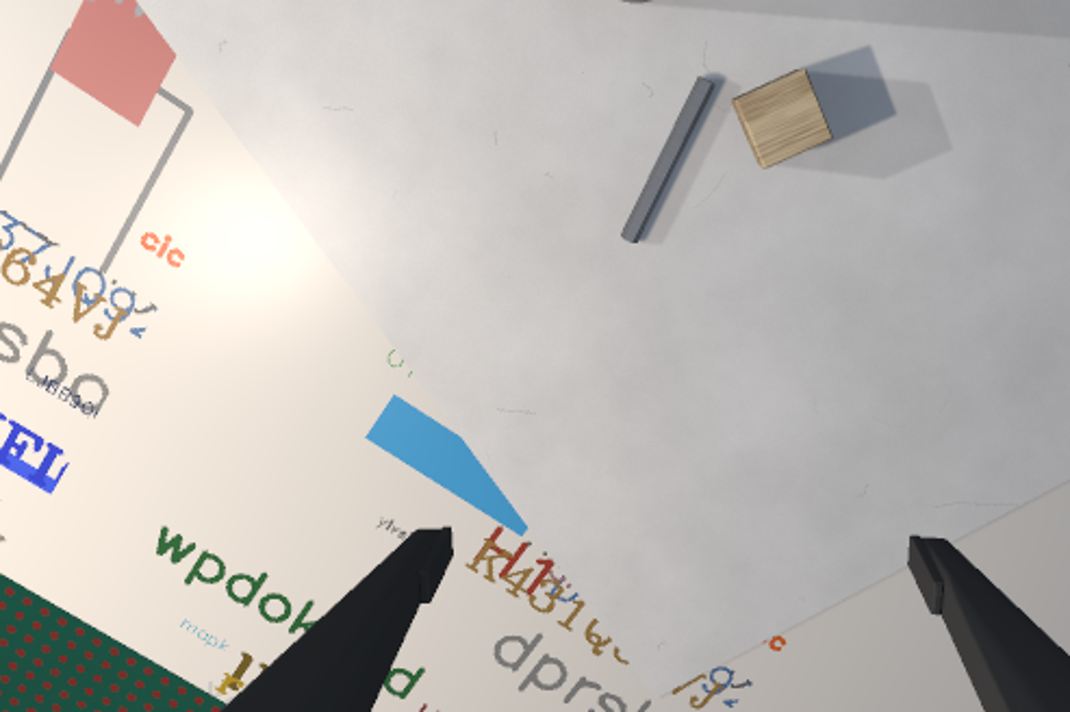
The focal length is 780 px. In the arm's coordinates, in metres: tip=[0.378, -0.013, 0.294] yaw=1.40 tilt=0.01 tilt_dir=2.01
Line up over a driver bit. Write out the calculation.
Driver bit: pixel (667, 159)
Spot straight below the gripper: (676, 287)
Gap right in the image ~ -0.004 m
Gap up in the image ~ 0.055 m
Image right, in the arm's axes = (cos(yaw), sin(yaw)) = (cos(1.40), sin(1.40)) = (0.170, 0.985)
Image up, in the arm's axes = (-sin(yaw), cos(yaw)) = (-0.985, 0.170)
Move = gap right * image right + gap up * image up = -0.004 * (0.170, 0.985) + 0.055 * (-0.985, 0.170) = (-0.055, 0.005) m
Goal = tip + move = (0.378, -0.013) + (-0.055, 0.005) = (0.323, -0.008) m
Length of the move = sqrt((-0.055)**2 + 0.005**2) = 0.055 m
Lined up to begin with (within 0.02 m)? 0.055 >= 0.02, so no
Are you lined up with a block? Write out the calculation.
Block: pixel (782, 118)
Spot straight below the gripper: (676, 287)
Gap right in the image ~ 0.039 m
Gap up in the image ~ 0.073 m
Image right, in the arm's axes = (cos(yaw), sin(yaw)) = (cos(1.40), sin(1.40)) = (0.170, 0.985)
Image up, in the arm's axes = (-sin(yaw), cos(yaw)) = (-0.985, 0.170)
Move = gap right * image right + gap up * image up = 0.039 * (0.170, 0.985) + 0.073 * (-0.985, 0.170) = (-0.065, 0.051) m
Goal = tip + move = (0.378, -0.013) + (-0.065, 0.051) = (0.313, 0.038) m
Length of the move = sqrt((-0.065)**2 + 0.051**2) = 0.083 m
Lined up (within 0.02 m)? 0.083 >= 0.02, so no
